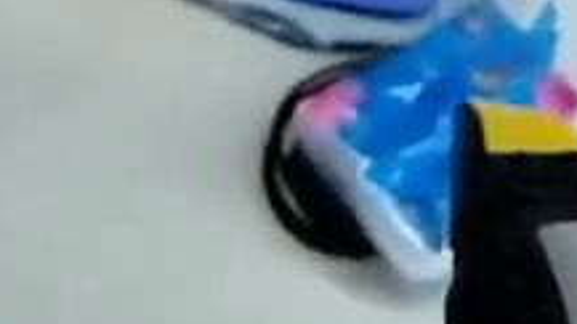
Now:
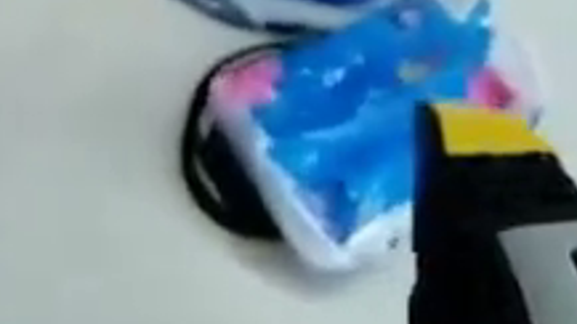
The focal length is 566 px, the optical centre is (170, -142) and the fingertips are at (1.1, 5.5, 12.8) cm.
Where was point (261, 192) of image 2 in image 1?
[354, 210]
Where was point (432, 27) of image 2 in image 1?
[499, 37]
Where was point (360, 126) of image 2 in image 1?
[440, 138]
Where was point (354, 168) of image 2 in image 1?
[438, 180]
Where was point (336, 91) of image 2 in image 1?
[416, 106]
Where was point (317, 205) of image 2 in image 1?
[413, 220]
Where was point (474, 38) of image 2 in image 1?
[544, 44]
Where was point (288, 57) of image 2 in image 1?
[365, 75]
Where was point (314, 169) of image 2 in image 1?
[400, 184]
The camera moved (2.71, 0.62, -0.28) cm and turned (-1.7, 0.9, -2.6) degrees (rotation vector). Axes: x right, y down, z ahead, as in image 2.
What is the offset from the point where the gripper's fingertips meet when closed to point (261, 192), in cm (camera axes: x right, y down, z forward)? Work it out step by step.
Same point in image 1: (354, 210)
Lens distortion: too large to triangulate
Depth by eye ≈ 19.4 cm
Right of the camera ≈ 3.6 cm
Down from the camera ≈ 13.3 cm
Offset = (right, down, depth) - fingertips = (3.6, 13.3, 19.4) - (1.1, 5.5, 12.8) = (2.5, 7.8, 6.6) cm
Between the fingers? no
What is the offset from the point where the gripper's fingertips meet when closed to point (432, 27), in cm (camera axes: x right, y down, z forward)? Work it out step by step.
Same point in image 1: (499, 37)
Lens distortion: too large to triangulate
Depth by eye ≈ 24.5 cm
Right of the camera ≈ 12.7 cm
Down from the camera ≈ 8.2 cm
Offset = (right, down, depth) - fingertips = (12.7, 8.2, 24.5) - (1.1, 5.5, 12.8) = (11.6, 2.7, 11.7) cm
Between the fingers? no
